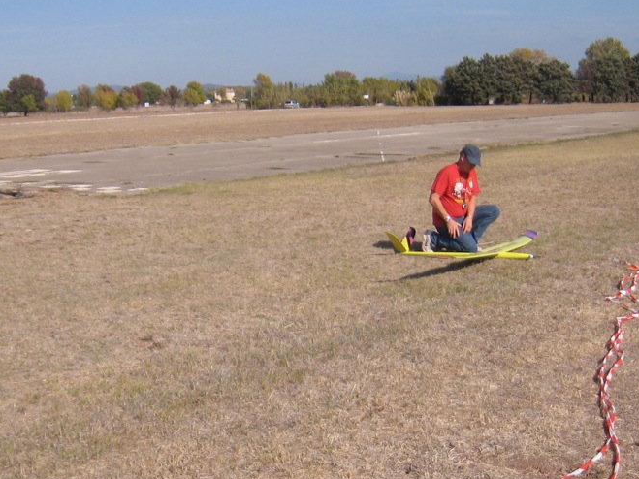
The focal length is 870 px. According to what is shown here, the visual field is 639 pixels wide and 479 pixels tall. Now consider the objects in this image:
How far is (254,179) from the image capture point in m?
18.3

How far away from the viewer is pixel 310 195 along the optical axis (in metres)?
15.1

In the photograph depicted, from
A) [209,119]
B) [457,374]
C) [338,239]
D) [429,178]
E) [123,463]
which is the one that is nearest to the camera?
[123,463]

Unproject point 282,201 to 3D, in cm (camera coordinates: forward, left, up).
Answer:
(1427, 61, 62)

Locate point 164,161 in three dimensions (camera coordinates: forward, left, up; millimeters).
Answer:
(24389, 4373, 2193)

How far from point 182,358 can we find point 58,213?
8.19 meters

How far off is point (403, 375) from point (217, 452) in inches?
60.9

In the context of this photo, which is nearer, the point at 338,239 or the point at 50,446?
the point at 50,446

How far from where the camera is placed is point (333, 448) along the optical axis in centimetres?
437

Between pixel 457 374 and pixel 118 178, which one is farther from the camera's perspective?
pixel 118 178

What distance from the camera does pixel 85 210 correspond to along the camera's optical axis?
45.2 ft

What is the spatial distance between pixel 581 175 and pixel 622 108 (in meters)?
55.1

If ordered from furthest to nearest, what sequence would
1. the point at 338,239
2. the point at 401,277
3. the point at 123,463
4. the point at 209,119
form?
the point at 209,119, the point at 338,239, the point at 401,277, the point at 123,463

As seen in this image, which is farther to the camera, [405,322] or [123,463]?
[405,322]

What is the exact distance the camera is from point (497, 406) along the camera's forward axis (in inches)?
194

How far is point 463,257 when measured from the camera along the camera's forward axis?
900cm

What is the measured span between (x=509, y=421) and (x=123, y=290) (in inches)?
176

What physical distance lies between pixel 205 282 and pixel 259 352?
240 centimetres

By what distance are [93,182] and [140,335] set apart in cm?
1268

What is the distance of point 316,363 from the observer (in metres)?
5.78

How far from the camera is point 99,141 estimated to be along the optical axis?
35.7m

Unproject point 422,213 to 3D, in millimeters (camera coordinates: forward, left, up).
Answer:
(12658, -1476, 366)

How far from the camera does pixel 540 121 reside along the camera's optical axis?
47828mm
